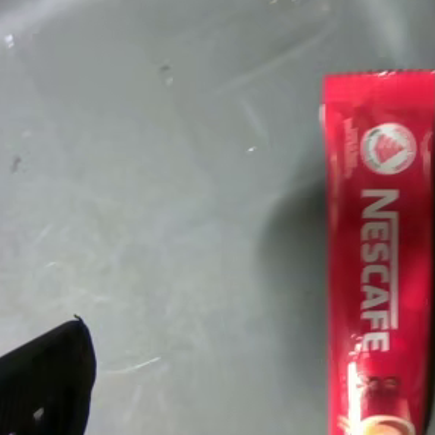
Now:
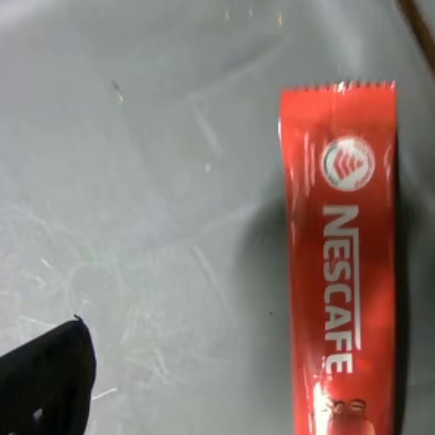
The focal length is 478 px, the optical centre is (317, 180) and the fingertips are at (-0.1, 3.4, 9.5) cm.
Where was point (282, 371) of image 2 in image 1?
[316, 349]
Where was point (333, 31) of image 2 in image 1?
[375, 18]
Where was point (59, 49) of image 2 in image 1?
[111, 32]
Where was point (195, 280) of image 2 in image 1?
[235, 257]
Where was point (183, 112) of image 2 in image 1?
[228, 95]
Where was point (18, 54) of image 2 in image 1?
[73, 37]
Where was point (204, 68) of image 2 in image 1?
[249, 52]
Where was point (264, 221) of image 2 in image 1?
[303, 203]
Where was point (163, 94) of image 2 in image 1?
[209, 78]
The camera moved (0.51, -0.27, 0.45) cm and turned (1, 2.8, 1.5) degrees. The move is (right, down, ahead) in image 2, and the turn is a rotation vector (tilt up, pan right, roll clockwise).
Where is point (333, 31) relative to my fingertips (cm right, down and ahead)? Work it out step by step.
In image 1: (375, 18)
Lens distortion: small
Without the rotation = (375, 18) rotated by (-1, -2.8, -1.5) degrees = (347, 27)
Shift in x = 347 − 333 = 14 px
Pixels from centre = 347 − 317 = 30 px
Depth = (focal length × move right − pixels from centre × move ahead) / shift = (478 × 0.51 − 30 × 0.45) / 14 = (243.78 − 13.5) / 14 = 230.28 / 14 = 16.4 cm
Right of the camera = (x − centre x) × depth / focal length = (333 − 317) × 16.4 / 478 = 0.5 cm
Down from the camera = (y − centre y) × depth / focal length = (31 − 180) × 16.4 / 478 = -5.1 cm
Offset = (right, down, depth) − fingertips = (0.5, -5.1, 16.4) − (-0.1, 3.4, 9.5) = (0.6, -8.5, 6.9) cm
Is that point where the fingertips would close? no
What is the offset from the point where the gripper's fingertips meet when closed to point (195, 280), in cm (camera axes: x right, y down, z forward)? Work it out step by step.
In image 1: (235, 257)
Lens distortion: small
Without the rotation = (235, 257) rotated by (-1, -2.8, -1.5) degrees = (213, 269)
Shift in x = 213 − 195 = 18 px
Pixels from centre = 213 − 317 = -104 px
Depth = (focal length × move right − pixels from centre × move ahead) / shift = (478 × 0.51 − (-104) × 0.45) / 18 = (243.78 − (-46.8)) / 18 = 290.58 / 18 = 16.1 cm
Right of the camera = (x − centre x) × depth / focal length = (195 − 317) × 16.1 / 478 = -4.1 cm
Down from the camera = (y − centre y) × depth / focal length = (280 − 180) × 16.1 / 478 = 3.4 cm
Offset = (right, down, depth) − fingertips = (-4.1, 3.4, 16.1) − (-0.1, 3.4, 9.5) = (-4.0, 0.0, 6.6) cm
Is that point where the fingertips would close? no
